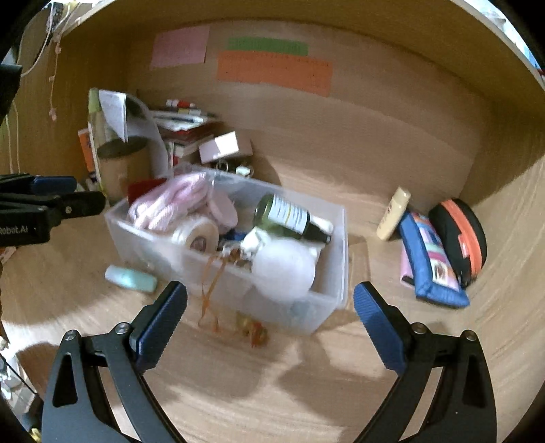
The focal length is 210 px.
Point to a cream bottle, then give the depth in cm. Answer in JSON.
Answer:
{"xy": [393, 213], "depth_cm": 31.5}

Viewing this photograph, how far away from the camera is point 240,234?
291mm

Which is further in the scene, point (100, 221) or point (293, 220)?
point (100, 221)

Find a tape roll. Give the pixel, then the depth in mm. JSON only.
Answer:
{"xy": [201, 235], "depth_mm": 217}

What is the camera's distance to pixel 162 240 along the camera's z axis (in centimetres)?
17.0

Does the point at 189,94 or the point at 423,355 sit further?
the point at 189,94

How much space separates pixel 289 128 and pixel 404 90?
0.720ft

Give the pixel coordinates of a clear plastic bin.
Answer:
(337, 239)

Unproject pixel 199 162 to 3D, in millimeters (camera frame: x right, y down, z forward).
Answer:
(-124, -116, 347)

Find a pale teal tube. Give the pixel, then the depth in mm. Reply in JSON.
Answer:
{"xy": [131, 278], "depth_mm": 199}

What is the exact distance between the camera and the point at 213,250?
24.4cm

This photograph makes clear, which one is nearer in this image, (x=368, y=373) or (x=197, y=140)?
(x=368, y=373)

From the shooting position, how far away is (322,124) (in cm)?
31.9

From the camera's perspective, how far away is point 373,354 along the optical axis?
181 millimetres

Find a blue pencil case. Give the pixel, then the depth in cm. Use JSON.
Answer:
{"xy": [429, 259], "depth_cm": 22.8}

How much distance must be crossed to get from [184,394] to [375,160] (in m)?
0.419

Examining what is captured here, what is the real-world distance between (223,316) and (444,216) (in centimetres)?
35.6

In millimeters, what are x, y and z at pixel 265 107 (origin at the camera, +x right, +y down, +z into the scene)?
(-6, -209, 327)

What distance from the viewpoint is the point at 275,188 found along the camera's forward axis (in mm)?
283

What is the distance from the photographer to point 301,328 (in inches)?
7.64

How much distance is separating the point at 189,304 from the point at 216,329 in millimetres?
42

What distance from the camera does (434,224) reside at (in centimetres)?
28.8

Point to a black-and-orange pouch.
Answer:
[460, 235]
